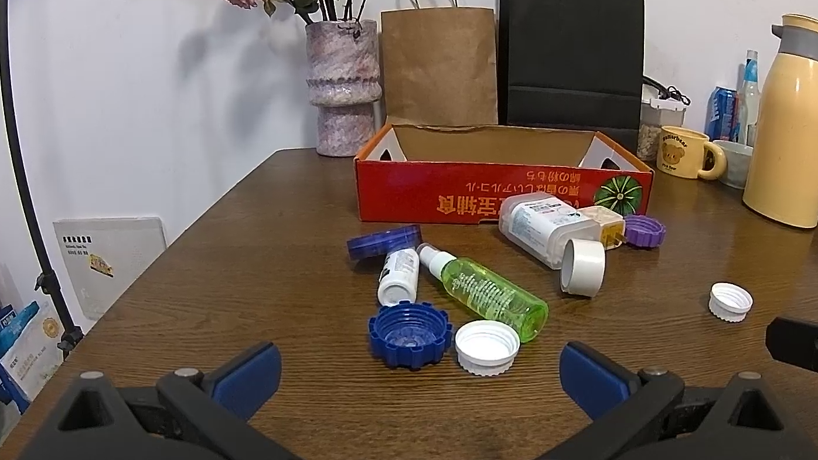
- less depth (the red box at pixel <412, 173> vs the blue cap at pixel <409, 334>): The blue cap.
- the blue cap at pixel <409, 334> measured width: 2 in.
